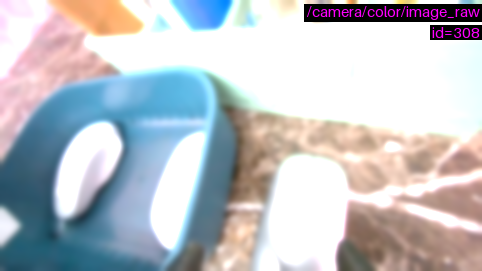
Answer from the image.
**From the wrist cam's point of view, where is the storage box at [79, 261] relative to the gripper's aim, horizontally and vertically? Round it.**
Left: 0.17 meters; down: 0.08 meters.

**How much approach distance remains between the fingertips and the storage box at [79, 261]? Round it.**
Around 0.05 meters.

